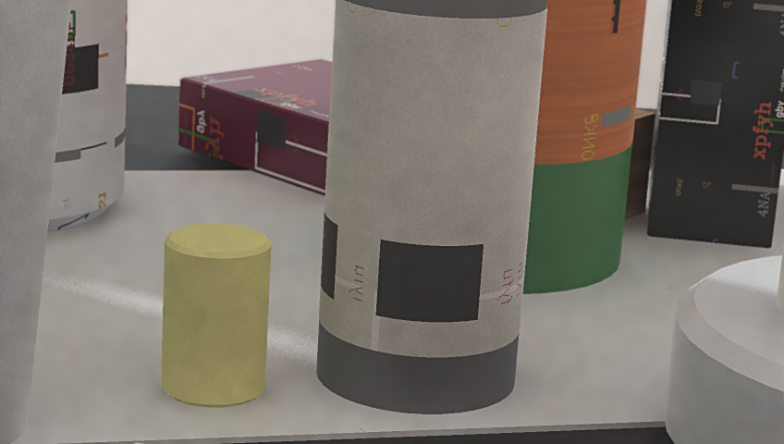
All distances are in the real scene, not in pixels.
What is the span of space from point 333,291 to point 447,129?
0.054 m

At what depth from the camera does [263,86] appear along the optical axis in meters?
0.668

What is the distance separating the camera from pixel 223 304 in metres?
0.434

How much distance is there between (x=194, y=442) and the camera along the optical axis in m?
0.425

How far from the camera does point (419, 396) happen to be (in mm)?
445

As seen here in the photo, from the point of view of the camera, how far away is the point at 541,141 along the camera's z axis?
52.7cm

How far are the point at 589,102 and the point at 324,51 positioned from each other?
282.4cm

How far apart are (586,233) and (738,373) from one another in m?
0.149

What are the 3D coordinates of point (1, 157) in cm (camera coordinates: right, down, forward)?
(-8.3, -1.4, 38.4)

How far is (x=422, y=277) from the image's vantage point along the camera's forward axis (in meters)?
0.437

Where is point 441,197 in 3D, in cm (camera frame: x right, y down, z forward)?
(1.2, -0.6, 43.1)

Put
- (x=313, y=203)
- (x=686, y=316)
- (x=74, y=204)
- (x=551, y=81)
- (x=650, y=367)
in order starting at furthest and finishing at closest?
1. (x=313, y=203)
2. (x=74, y=204)
3. (x=551, y=81)
4. (x=650, y=367)
5. (x=686, y=316)

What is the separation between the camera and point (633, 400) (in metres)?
0.464

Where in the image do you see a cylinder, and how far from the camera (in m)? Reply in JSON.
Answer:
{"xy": [215, 314], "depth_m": 0.435}

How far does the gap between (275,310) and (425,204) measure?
0.096 m

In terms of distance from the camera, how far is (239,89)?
0.661 metres

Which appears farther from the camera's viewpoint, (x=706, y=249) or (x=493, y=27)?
(x=706, y=249)

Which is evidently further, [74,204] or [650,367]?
[74,204]
